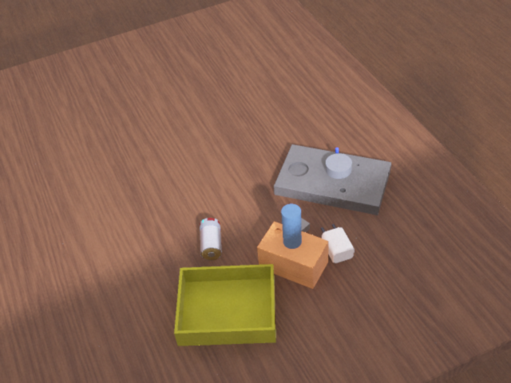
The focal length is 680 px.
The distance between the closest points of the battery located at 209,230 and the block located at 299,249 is 6.0 centimeters.
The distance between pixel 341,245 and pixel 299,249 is 7.4 centimeters.
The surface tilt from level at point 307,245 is 0 degrees.
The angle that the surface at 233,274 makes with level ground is 90 degrees.
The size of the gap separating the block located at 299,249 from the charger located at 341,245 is 0.5 centimeters.
